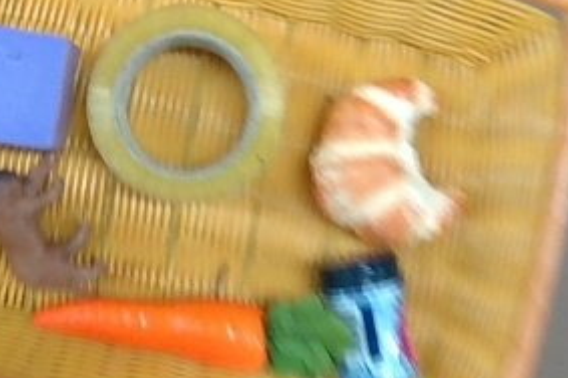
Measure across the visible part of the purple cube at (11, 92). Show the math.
True size: about 6.2 cm
Opposite edges: (3, 144), (21, 31)
Size in the image = sqrt((21 - 3)^2 + (144 - 31)^2) = 114 px
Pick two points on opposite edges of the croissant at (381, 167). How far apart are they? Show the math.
True size: about 9.5 cm
Opposite edges: (359, 88), (403, 245)
Size in the image = sqrt((403 - 359)^2 + (245 - 88)^2) = 163 px
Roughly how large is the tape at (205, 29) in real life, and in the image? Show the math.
True size: about 11.3 cm
Opposite edges: (87, 103), (284, 103)
Size in the image = 284 - 87 = 197 px
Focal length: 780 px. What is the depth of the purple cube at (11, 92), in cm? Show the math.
Distance from the camera = focal length * true size / size in the image = 780 * 6.2 / 114 = 42.4 cm
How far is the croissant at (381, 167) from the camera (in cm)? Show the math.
Distance from the camera = focal length * true size / size in the image = 780 * 9.5 / 163 = 45.5 cm
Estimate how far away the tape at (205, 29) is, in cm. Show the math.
Distance from the camera = focal length * true size / size in the image = 780 * 11.3 / 197 = 44.7 cm
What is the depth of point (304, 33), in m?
0.477
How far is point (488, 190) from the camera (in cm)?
46.5
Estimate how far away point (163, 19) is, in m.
0.434
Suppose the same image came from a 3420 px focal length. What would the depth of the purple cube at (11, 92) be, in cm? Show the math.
Distance from the camera = focal length * true size / size in the image = 3420 * 6.2 / 114 = 186.0 cm
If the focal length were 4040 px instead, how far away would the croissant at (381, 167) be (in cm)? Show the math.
Distance from the camera = focal length * true size / size in the image = 4040 * 9.5 / 163 = 235.5 cm
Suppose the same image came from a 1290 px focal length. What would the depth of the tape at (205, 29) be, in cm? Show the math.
Distance from the camera = focal length * true size / size in the image = 1290 * 11.3 / 197 = 74.0 cm
